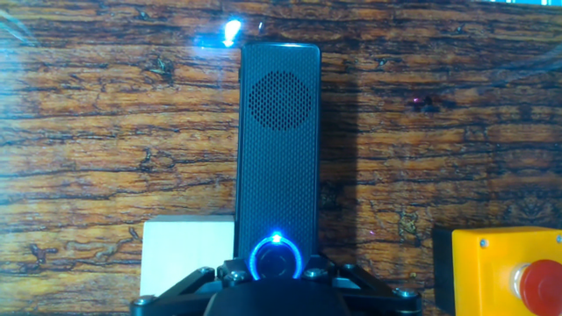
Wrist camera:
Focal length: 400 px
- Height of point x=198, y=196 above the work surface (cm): 0.0
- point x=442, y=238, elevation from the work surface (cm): 1.7
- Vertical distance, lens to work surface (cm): 33.6
